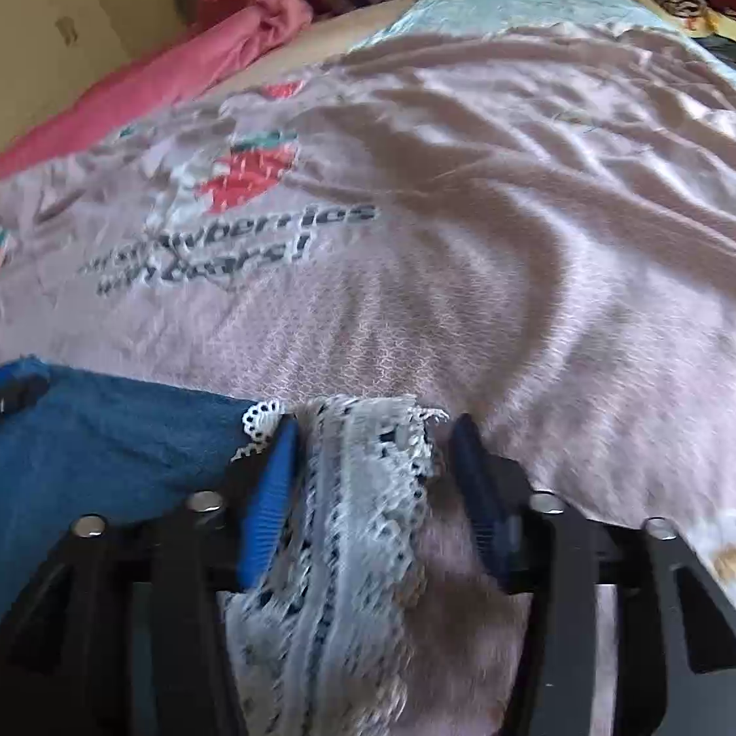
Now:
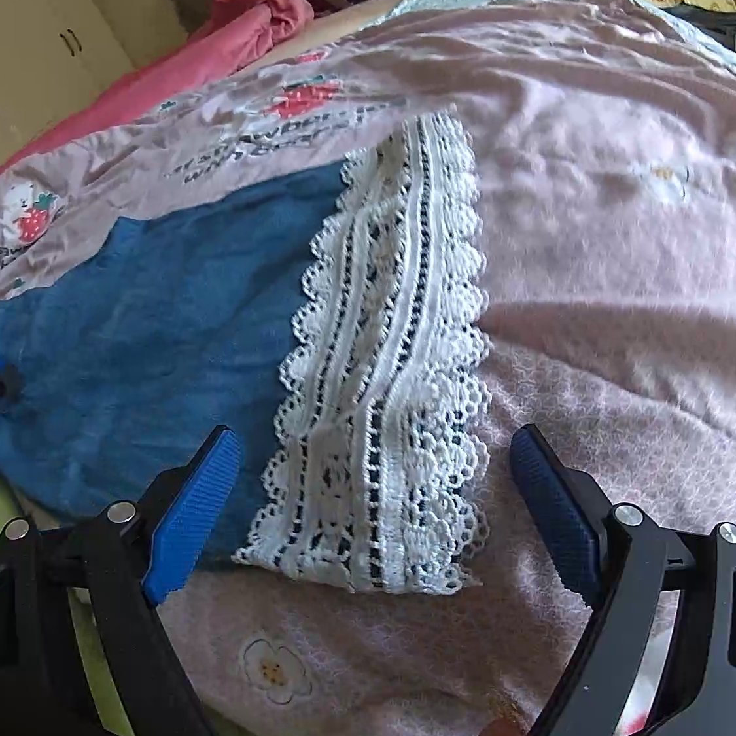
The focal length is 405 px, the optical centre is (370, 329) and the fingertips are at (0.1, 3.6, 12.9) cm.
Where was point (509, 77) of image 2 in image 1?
[533, 215]
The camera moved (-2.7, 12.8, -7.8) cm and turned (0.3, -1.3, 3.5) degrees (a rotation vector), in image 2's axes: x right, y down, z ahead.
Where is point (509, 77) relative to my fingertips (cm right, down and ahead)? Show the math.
Match in image 1: (533, 215)
Lens distortion: too large to triangulate
Depth ≈ 23.5 cm
Right of the camera ≈ 9.9 cm
Down from the camera ≈ -17.9 cm
Offset = (right, down, depth) − fingertips = (9.9, -17.9, 23.5) − (0.1, 3.6, 12.9) = (9.8, -21.5, 10.6) cm
Is that point where the fingertips would close? no
